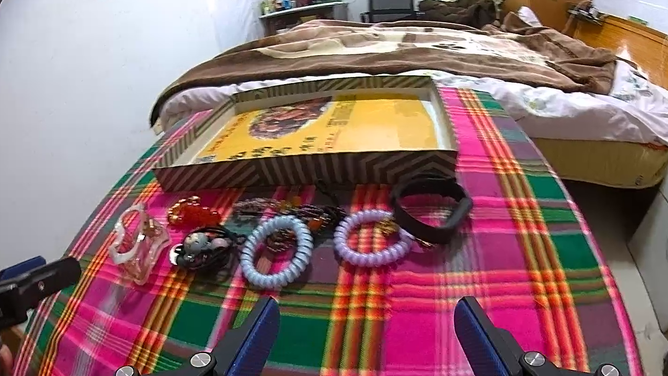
What is the distance between the camera and the black wristband? Answer: roughly 8.7 inches
Could a parallel gripper set to 1 inch close around the black wristband? (Y/N) Answer: N
